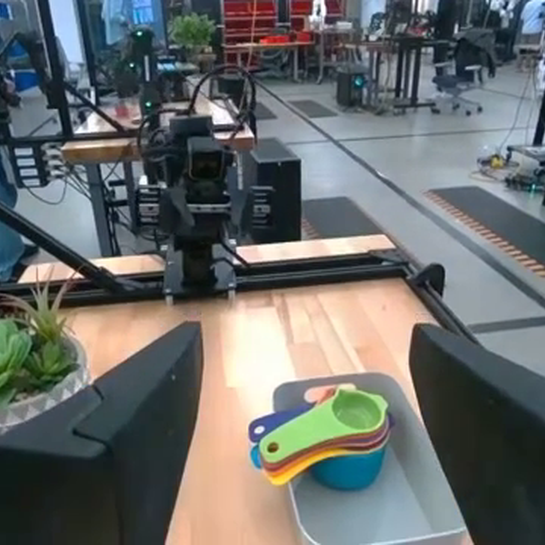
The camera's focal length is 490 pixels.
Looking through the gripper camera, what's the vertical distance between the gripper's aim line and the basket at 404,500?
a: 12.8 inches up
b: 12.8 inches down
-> b
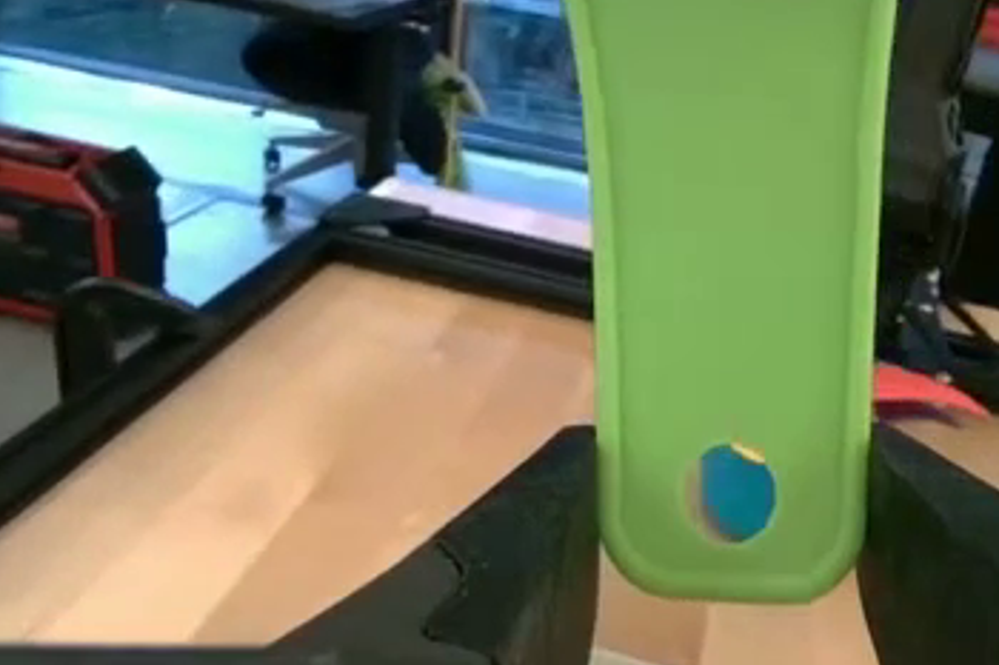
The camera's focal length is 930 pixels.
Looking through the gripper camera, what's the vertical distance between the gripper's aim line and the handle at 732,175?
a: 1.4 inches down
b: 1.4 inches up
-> b
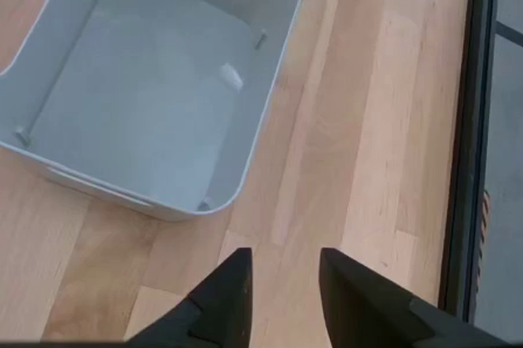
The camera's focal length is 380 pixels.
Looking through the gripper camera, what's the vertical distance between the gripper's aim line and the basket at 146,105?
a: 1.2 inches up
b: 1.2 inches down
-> a
